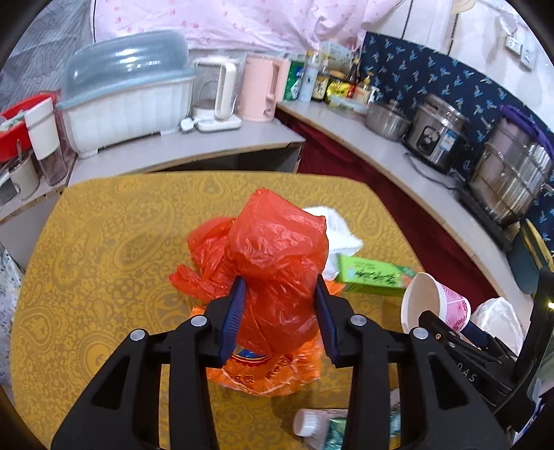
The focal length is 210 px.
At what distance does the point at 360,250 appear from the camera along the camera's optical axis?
312mm

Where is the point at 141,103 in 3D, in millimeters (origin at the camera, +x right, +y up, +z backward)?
(-336, 299, -383)

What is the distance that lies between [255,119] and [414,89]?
2.704 ft

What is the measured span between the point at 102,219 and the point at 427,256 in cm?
79.4

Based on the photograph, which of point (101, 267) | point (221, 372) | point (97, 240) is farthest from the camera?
point (97, 240)

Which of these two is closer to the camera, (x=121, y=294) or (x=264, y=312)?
(x=264, y=312)

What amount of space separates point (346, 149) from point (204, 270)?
0.582m

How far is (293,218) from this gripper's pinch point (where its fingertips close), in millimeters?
40

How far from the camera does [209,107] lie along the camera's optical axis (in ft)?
1.831

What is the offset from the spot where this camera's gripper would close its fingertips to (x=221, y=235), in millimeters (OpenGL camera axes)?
(-45, 26, -36)

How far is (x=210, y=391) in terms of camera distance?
0.149 m

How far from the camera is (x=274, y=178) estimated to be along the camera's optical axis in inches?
15.65

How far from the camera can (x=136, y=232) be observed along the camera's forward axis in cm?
25.4

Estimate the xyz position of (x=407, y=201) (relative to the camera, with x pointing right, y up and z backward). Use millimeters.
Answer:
(373, 67, -534)

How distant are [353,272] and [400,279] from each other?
7.7cm

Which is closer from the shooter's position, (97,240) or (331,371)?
(331,371)

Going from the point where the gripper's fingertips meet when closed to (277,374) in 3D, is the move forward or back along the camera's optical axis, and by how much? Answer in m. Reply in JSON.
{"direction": "forward", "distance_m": 0.023}

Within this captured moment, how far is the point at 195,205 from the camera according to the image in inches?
12.30

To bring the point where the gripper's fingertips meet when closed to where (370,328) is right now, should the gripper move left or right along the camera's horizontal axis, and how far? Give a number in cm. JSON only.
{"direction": "right", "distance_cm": 3.6}

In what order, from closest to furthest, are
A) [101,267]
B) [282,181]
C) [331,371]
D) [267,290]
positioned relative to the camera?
[267,290]
[331,371]
[101,267]
[282,181]

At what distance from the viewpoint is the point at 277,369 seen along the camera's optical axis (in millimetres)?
157

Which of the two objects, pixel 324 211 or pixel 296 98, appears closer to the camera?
pixel 324 211

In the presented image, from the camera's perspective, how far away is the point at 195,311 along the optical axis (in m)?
0.175

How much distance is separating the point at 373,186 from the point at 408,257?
35.5cm

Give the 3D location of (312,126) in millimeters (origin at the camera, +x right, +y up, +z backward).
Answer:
(114, 326, -646)

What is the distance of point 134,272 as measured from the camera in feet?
0.704

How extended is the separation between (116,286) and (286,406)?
0.756ft
